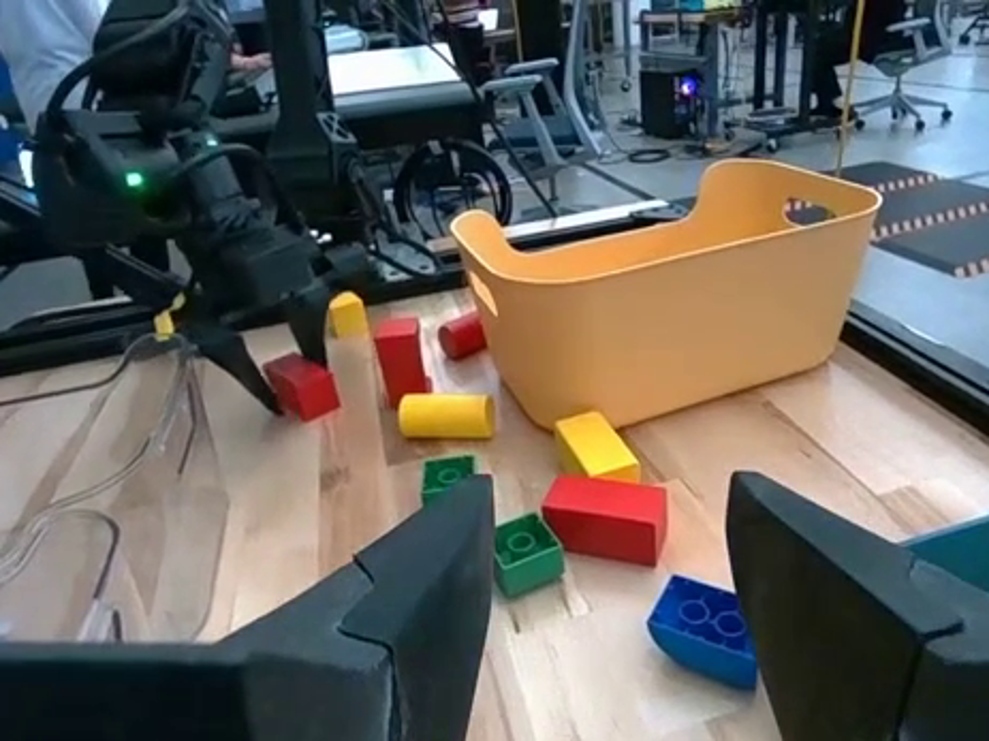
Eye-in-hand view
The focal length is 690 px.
> Is the gripper to the left or right of the blue block located at (x=697, y=628) in the image?
Left.
> What displacement of the red block located at (x=603, y=513), in camera-frame left/right, up/down and forward/back, would make it coincide with the blue block located at (x=697, y=628)?
0.036 m to the right / 0.040 m down / 0.053 m back.
> If the gripper picked up the blue block located at (x=697, y=628), would it bring it closer to the camera or farther from the camera to place it at the yellow cylinder located at (x=432, y=415)?
Farther.
